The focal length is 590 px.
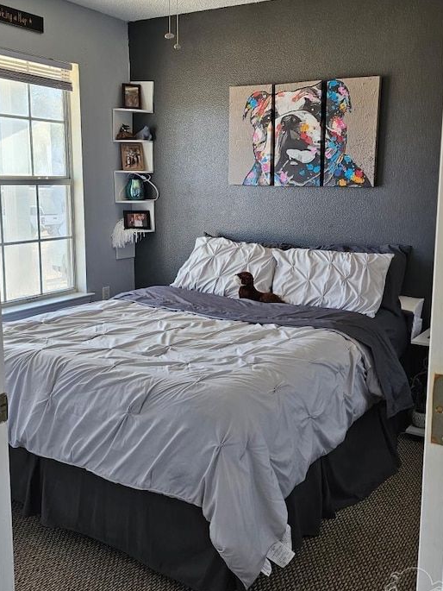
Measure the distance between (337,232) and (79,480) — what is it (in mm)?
2352

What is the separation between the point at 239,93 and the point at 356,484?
2.73 meters

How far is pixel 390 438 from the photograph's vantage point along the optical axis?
3.05 metres

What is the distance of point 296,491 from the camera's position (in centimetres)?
232

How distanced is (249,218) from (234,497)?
262 cm

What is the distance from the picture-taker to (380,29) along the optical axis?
11.8ft

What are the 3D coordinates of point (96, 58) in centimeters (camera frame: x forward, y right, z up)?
(426, -92, 174)

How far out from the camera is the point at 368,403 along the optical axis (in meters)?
2.90

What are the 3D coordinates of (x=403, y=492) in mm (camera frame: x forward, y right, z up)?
(2819, 860, -925)

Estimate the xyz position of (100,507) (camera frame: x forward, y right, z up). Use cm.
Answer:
(233, -47, -82)

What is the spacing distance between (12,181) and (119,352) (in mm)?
1872

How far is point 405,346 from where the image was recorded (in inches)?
134

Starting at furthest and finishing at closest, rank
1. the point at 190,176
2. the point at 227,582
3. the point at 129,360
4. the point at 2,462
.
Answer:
1. the point at 190,176
2. the point at 129,360
3. the point at 227,582
4. the point at 2,462

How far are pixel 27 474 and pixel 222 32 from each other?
3.19 m

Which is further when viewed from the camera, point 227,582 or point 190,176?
point 190,176

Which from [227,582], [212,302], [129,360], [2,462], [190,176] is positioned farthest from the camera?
[190,176]

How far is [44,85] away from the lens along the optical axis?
3.93 m

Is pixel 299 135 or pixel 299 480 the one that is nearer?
pixel 299 480

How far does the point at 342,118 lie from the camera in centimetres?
377

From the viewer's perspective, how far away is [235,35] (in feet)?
13.5

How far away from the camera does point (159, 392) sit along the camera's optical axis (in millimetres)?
2205

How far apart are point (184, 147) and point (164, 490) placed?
3004 mm

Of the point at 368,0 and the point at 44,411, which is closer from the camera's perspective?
the point at 44,411
